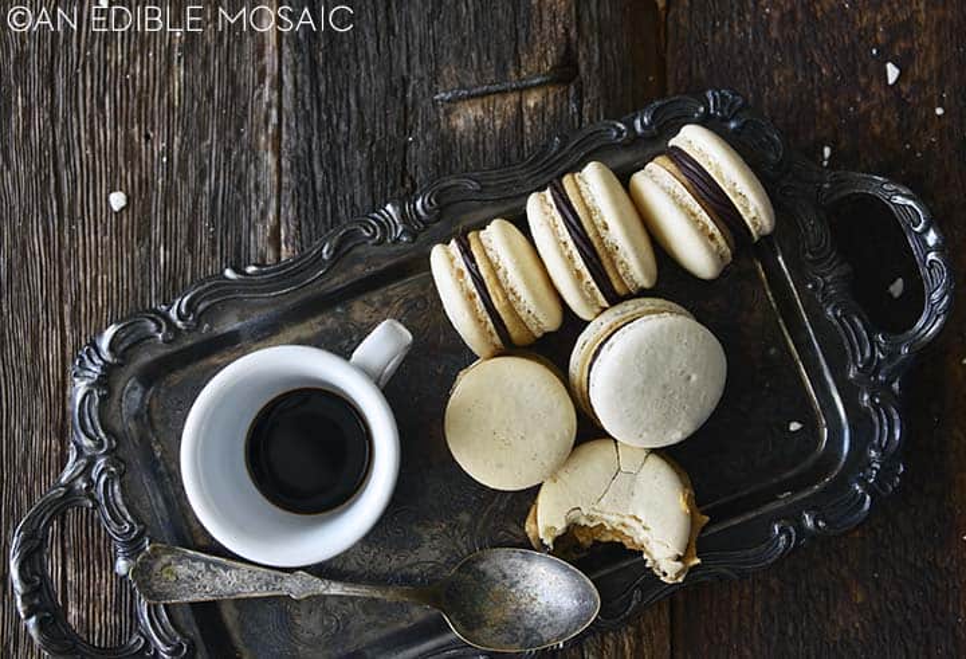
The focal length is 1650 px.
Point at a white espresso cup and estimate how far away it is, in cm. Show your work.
Location: (230, 434)
Edge pixels: (216, 538), (393, 321)
Apparent size = sqrt((393 - 216)**2 + (538 - 321)**2) = 280 px
Actual size ~ 7.9 cm
Depth = focal length * actual size / apparent size = 1650 * 7.9 / 280 = 46.6 cm
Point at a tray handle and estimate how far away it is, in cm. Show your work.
Location: (922, 255)
Edge pixels: (882, 177), (922, 346)
Apparent size = sqrt((922 - 882)**2 + (346 - 177)**2) = 174 px
Actual size ~ 5.2 cm
Depth = focal length * actual size / apparent size = 1650 * 5.2 / 174 = 49.3 cm
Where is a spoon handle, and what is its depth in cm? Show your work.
Location: (238, 581)
Edge pixels: (130, 573), (425, 595)
Apparent size = sqrt((425 - 130)**2 + (595 - 573)**2) = 296 px
Actual size ~ 8.8 cm
Depth = focal length * actual size / apparent size = 1650 * 8.8 / 296 = 49.1 cm
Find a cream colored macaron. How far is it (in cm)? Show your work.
Location: (621, 505)
Edge pixels: (544, 483), (701, 528)
Apparent size = sqrt((701 - 544)**2 + (528 - 483)**2) = 163 px
Actual size ~ 4.8 cm
Depth = focal length * actual size / apparent size = 1650 * 4.8 / 163 = 48.6 cm
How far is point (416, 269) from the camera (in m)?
0.50
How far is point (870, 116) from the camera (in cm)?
53.1
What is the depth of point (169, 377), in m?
0.50
